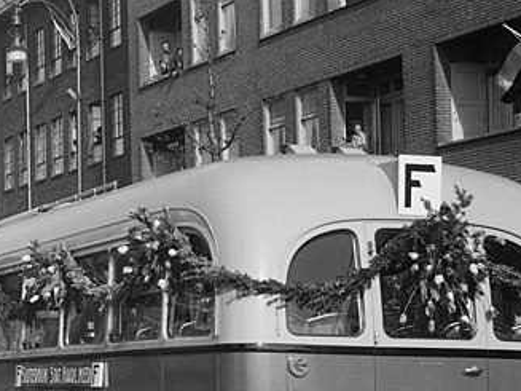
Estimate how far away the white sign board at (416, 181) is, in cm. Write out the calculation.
Endpoints: (419, 155), (419, 216)
Real size ~ 38.4 cm
Apparent size = 216 - 155 = 61 px
Focal length ~ 1570 px
Distance from the camera = focal length * real size / apparent size = 1570 * 38.4 / 61 = 988.3 cm
